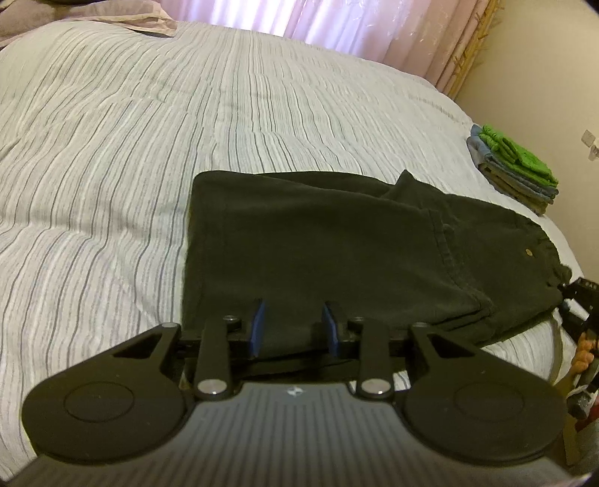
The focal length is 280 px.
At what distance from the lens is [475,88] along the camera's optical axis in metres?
1.720

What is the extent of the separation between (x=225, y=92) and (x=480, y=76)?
228.7 cm

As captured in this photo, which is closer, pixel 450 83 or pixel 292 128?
pixel 292 128

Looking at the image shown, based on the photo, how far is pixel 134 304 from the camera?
0.527 feet

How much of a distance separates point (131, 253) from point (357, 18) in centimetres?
202.2

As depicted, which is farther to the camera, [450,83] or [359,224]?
[450,83]

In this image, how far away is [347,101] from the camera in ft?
2.078

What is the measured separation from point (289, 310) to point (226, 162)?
20.3cm

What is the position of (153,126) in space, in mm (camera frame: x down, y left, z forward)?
(-142, 177, 300)

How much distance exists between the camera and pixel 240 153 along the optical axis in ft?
1.088

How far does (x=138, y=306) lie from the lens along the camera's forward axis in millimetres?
161

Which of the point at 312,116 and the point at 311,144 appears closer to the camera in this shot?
the point at 311,144

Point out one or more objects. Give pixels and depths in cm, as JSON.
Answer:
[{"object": "bed", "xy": [262, 124], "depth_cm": 43.0}]

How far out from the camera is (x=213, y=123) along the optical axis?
1.236ft

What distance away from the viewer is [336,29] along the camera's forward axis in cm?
148.0

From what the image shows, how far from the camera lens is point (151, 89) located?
0.389m

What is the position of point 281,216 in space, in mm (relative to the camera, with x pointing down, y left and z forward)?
(-19, 10, 228)

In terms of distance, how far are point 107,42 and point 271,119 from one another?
38.5 centimetres
